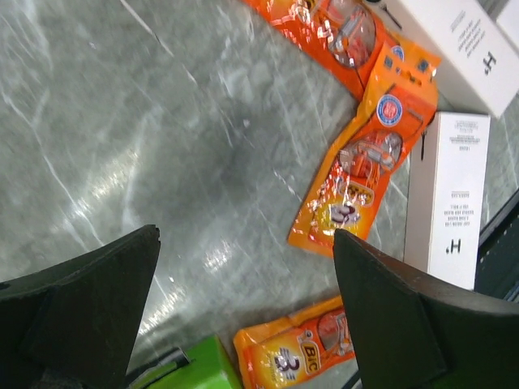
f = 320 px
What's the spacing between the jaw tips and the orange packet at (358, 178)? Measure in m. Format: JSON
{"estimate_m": 0.159}

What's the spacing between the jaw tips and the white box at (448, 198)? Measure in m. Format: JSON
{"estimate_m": 0.224}

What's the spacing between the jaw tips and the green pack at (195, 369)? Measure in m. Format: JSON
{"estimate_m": 0.144}

